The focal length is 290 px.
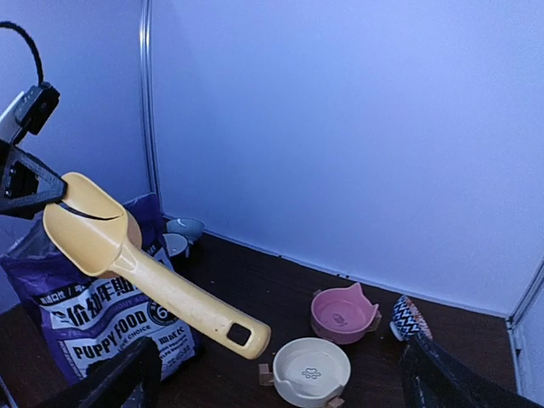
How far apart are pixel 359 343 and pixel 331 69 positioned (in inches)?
22.81

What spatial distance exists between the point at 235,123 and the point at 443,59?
52.6 centimetres

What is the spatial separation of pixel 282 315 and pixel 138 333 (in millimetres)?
321

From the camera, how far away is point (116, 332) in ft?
1.04

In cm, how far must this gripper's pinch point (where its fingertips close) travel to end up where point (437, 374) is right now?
5.3

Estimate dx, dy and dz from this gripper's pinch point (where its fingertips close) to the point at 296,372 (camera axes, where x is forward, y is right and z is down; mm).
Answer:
(338, 32, 234)

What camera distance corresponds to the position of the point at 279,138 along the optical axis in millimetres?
696

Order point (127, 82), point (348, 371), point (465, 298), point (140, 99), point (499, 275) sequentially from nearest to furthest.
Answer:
point (348, 371) < point (499, 275) < point (465, 298) < point (127, 82) < point (140, 99)

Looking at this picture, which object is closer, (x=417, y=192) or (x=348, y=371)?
(x=348, y=371)

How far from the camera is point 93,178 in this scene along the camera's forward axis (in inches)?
28.23

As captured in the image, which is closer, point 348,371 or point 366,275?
point 348,371

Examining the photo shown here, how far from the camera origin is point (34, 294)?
0.24 meters

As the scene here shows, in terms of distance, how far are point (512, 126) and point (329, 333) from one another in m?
0.56

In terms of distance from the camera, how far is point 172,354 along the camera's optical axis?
39.3 cm

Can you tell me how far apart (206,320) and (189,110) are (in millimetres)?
748

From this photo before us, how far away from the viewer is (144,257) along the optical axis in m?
0.17

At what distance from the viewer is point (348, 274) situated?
742 millimetres

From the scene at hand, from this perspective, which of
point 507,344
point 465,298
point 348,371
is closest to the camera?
point 348,371

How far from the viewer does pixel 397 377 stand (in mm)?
433

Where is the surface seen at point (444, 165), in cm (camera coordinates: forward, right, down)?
(53.9, 35.9, -7.8)

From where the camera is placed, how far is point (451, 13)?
0.41 meters

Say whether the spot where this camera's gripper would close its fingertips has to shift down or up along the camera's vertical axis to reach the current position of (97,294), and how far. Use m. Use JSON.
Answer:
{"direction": "down", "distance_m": 0.062}

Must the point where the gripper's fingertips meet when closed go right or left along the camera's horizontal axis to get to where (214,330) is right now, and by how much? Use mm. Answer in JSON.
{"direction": "left", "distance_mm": 36}

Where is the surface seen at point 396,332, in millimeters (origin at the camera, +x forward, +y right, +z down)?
(495, 236, 257)

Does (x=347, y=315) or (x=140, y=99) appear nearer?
(x=347, y=315)

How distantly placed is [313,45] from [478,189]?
0.48 metres

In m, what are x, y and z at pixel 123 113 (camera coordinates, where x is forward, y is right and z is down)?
(0.766, -0.464, -0.269)
